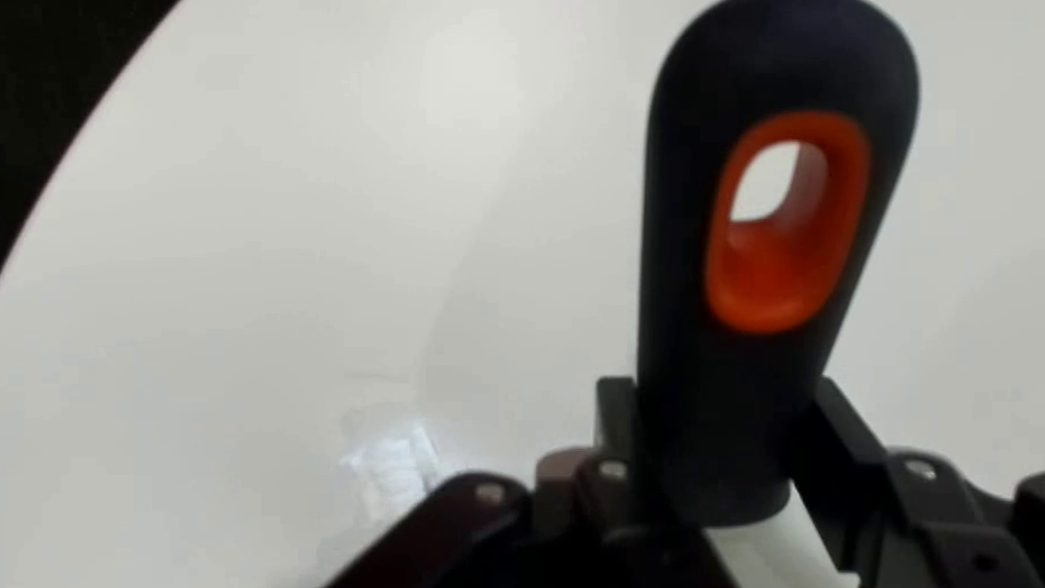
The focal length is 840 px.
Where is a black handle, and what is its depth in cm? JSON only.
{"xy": [789, 65], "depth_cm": 9.9}
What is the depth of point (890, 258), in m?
0.316
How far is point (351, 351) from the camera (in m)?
0.315
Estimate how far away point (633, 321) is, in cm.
31.6
